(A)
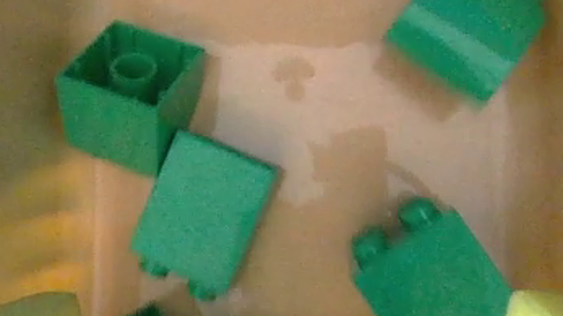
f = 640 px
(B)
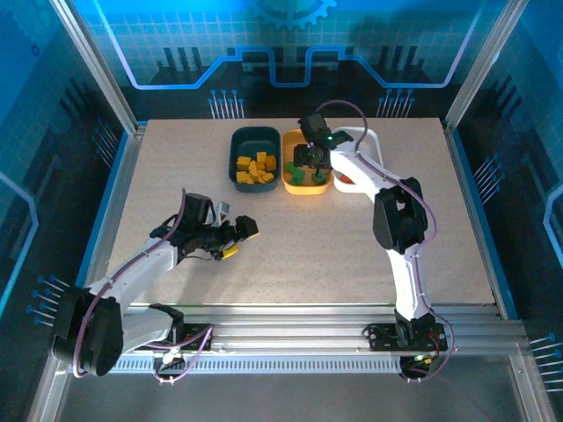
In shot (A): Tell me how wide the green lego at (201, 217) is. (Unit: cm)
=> 3.2 centimetres.
